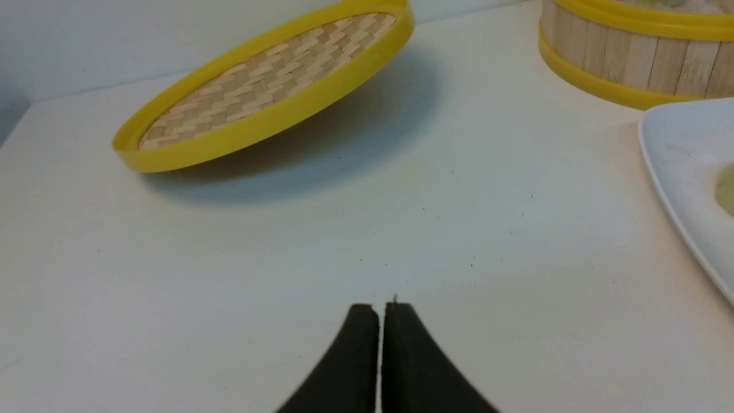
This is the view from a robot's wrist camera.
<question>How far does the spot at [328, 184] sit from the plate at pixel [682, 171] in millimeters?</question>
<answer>225 mm</answer>
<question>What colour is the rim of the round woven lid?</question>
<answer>Yellow</answer>
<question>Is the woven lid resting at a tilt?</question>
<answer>Yes, it is.</answer>
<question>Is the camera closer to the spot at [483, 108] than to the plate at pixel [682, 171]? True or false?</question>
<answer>False</answer>
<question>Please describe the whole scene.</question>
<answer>A pale tabletop fills most of the view, with a round woven lid leaning at an angle at the upper left. At the right are part of a slatted round container and part of a white dish holding something greenish. The dark tips of a gripper point in from the bottom edge.</answer>
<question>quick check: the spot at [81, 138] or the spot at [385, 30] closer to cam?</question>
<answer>The spot at [385, 30]</answer>
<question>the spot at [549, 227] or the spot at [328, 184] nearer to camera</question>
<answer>The spot at [549, 227]</answer>
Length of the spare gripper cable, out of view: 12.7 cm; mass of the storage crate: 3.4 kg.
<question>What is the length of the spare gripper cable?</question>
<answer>12.7 cm</answer>
